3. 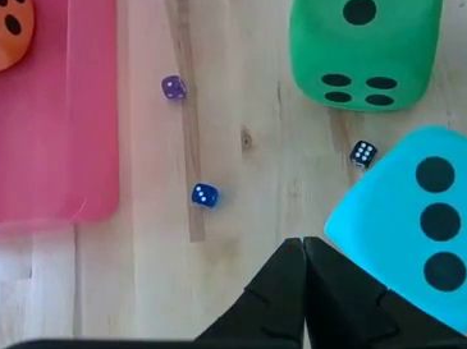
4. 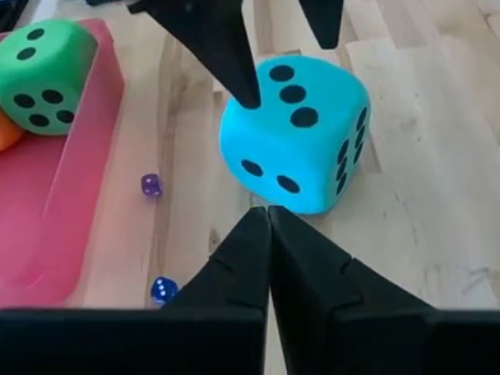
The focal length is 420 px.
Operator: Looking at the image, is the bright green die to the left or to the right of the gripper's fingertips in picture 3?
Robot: right
